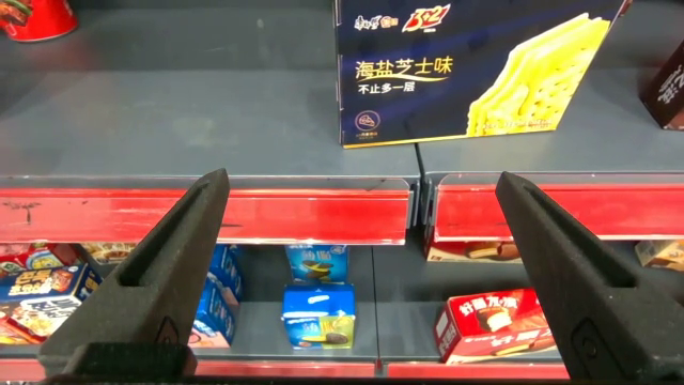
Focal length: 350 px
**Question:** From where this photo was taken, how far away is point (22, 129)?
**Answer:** 274mm

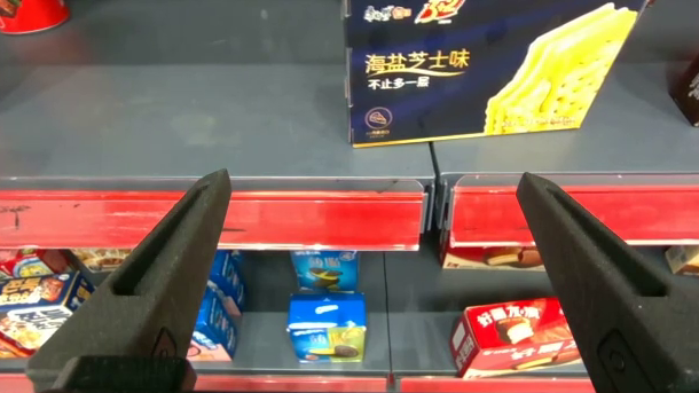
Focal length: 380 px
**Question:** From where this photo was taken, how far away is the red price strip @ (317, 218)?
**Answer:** 238mm

